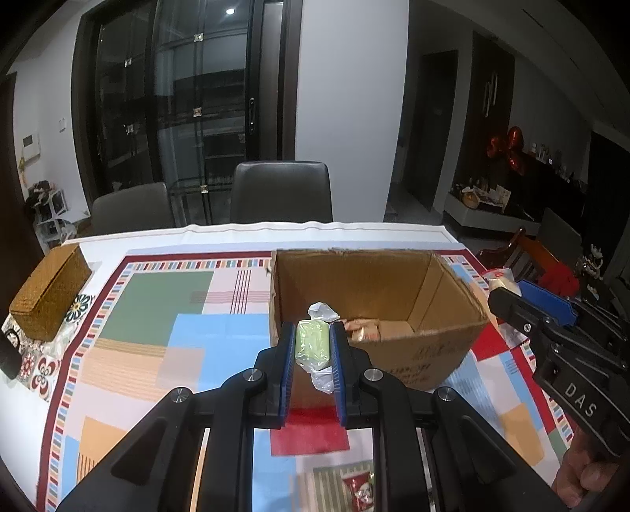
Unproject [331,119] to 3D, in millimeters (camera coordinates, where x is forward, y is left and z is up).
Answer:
(1116, -104, 790)

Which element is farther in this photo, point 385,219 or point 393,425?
point 385,219

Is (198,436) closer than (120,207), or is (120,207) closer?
(198,436)

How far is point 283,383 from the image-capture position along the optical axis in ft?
0.24

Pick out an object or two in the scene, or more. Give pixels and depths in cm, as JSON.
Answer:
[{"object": "open cardboard box", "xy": [449, 347], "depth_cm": 21.4}]

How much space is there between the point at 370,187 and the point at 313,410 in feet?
4.41

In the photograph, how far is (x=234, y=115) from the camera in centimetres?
114.2

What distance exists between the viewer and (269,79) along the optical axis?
39.97 inches

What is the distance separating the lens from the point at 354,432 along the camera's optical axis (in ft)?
0.83

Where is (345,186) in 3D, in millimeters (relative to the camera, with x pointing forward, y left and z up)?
(1366, -194, 483)

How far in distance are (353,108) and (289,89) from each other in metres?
0.36

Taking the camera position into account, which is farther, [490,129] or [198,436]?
[490,129]

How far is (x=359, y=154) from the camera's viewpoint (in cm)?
125.0

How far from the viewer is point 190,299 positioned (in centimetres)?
41.7

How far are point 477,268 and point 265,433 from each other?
0.62 metres

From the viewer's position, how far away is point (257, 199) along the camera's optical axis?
857 millimetres

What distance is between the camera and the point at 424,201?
2789 millimetres

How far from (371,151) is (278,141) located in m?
0.53
